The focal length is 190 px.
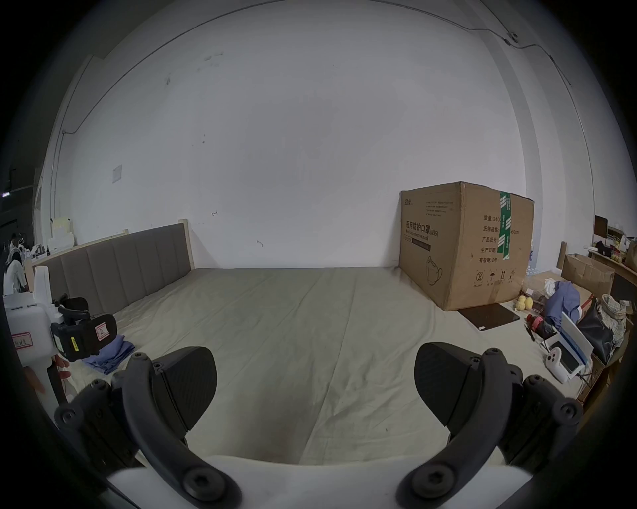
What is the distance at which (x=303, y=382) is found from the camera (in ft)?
1.22

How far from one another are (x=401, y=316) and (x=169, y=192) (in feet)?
5.69

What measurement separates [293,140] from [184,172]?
86.2 centimetres

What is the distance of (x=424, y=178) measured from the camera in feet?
3.40

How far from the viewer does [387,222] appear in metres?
1.15

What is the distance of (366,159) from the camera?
3.422ft

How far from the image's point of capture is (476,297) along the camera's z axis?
23.51 inches

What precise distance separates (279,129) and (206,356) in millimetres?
1283

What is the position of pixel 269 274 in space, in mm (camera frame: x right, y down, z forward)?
(-298, 118, 1109)

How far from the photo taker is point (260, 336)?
1.780ft

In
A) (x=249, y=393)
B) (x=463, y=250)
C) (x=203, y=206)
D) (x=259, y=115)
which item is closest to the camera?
(x=249, y=393)

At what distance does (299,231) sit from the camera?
1.19 m

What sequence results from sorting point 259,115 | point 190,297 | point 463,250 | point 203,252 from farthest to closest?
point 203,252 > point 259,115 > point 190,297 > point 463,250

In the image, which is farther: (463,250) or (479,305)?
(479,305)

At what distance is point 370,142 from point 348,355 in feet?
3.73

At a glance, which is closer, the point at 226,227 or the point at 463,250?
the point at 463,250

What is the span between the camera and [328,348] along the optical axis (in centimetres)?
49.0

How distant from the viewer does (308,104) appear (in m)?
0.96

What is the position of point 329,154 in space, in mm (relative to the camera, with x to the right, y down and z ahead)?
(69, -613, 1049)

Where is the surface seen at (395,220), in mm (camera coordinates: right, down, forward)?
(493, -225, 1138)

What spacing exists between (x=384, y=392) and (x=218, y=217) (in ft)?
4.36

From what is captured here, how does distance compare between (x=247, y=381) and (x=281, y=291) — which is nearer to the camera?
(x=247, y=381)

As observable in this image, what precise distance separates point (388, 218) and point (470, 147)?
887mm
